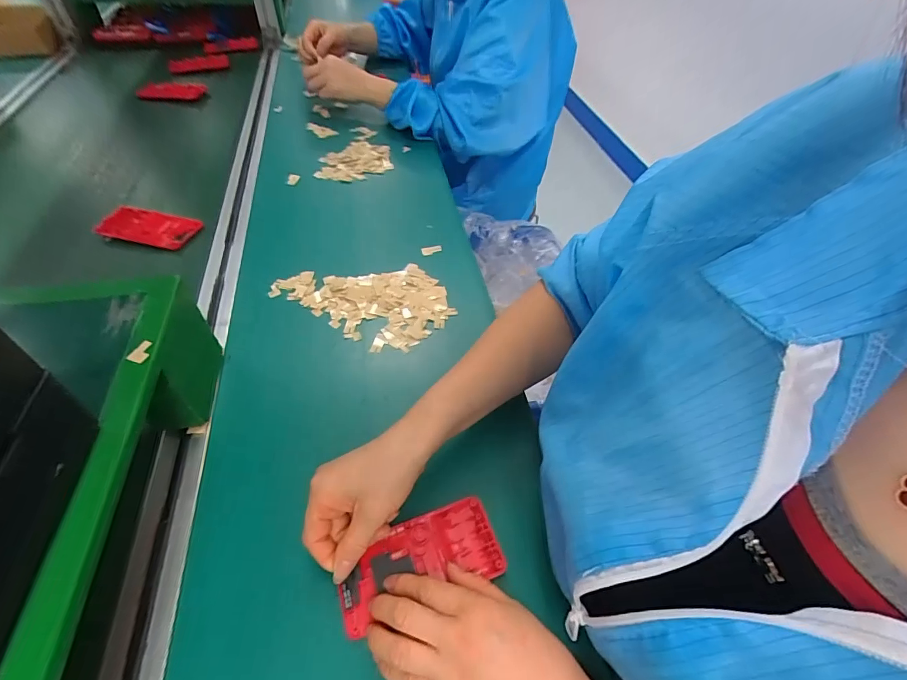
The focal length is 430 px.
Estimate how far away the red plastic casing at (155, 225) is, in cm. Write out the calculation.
Endpoints: (102, 218), (193, 237)
Physical size: about 12.7 cm
Size in the image = sqrt((193 - 102)^2 + (237 - 218)^2) = 93 px
Distance = focal length * physical size / size in the image = 430 * 12.7 / 93 = 58.7 cm
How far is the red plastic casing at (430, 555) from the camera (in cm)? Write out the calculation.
Endpoints: (338, 598), (493, 528)
Physical size: about 13.0 cm
Size in the image = sqrt((493 - 338)^2 + (598 - 528)^2) = 170 px
Distance = focal length * physical size / size in the image = 430 * 13.0 / 170 = 32.9 cm
